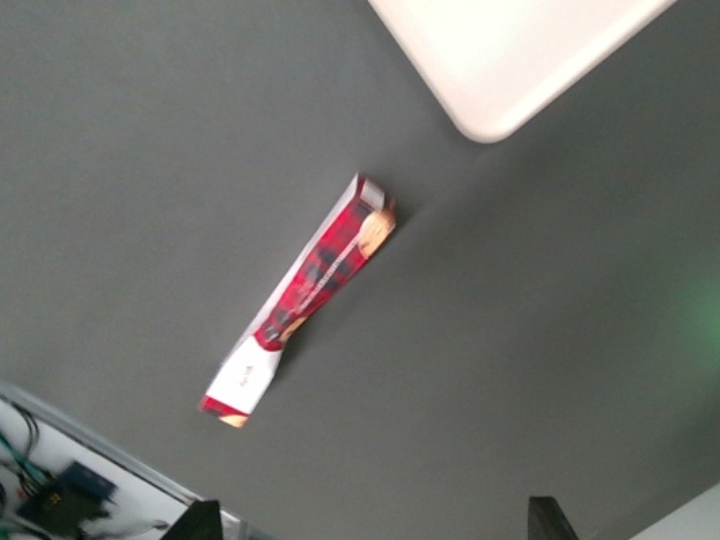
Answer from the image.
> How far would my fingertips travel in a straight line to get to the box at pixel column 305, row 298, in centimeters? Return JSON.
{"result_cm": 31.8}
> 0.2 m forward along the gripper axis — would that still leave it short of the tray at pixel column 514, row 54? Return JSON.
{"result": true}
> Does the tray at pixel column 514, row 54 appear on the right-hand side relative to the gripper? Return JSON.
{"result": true}
